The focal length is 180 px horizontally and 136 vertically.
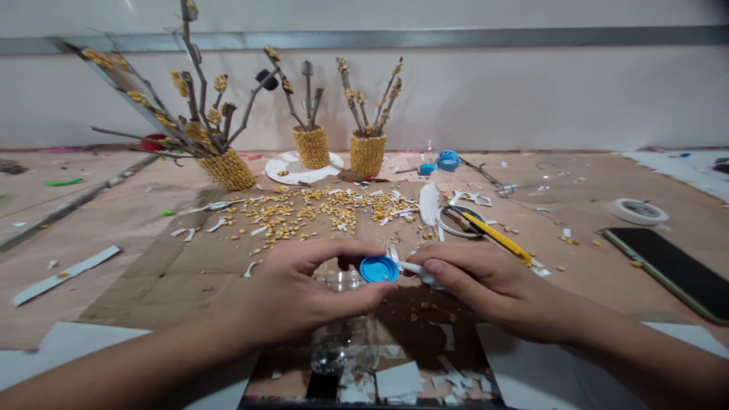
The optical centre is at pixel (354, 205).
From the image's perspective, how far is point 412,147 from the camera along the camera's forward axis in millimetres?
535

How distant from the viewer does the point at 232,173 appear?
1.213ft

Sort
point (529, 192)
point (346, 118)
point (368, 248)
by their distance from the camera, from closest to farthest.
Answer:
point (368, 248) → point (529, 192) → point (346, 118)

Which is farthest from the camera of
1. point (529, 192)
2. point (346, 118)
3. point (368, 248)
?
point (346, 118)

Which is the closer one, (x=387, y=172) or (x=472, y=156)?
(x=387, y=172)

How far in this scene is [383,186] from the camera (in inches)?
16.12

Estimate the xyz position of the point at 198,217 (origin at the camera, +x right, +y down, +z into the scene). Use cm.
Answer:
(-30.2, 3.2, 34.8)

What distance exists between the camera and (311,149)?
0.42 meters

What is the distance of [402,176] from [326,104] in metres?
0.31

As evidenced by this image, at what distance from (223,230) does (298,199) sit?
15.2 cm

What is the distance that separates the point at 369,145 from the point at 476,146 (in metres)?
0.39

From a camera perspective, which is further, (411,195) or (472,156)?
(472,156)

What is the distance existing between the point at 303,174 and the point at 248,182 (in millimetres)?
124

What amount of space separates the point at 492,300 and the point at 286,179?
440mm

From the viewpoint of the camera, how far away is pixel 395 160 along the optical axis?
1.653 feet

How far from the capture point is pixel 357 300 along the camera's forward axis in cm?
12.4

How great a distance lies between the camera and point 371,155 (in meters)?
0.38

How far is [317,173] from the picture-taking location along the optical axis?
1.489 ft

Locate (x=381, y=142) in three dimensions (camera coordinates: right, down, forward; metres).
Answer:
(0.055, -0.169, 0.360)

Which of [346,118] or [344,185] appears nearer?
[344,185]

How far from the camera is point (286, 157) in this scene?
1.693ft

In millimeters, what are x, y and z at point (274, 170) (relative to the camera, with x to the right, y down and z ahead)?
(-209, -120, 466)

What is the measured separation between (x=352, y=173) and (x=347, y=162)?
6.9 centimetres
